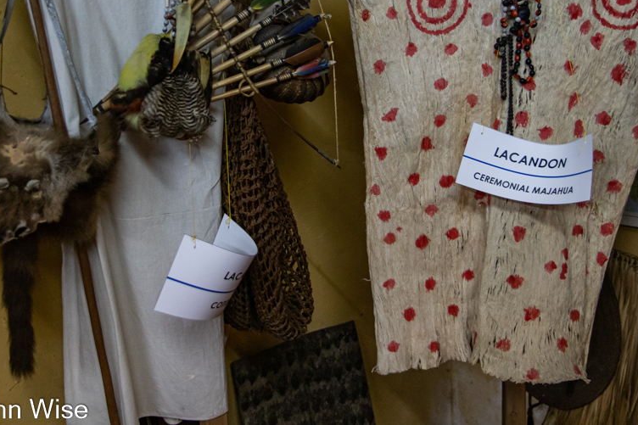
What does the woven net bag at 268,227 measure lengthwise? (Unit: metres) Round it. 0.5 m
